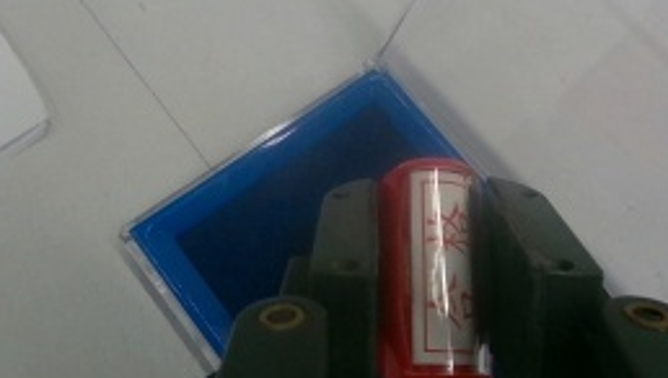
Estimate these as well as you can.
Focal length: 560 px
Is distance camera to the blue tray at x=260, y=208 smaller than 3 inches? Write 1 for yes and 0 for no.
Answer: 0
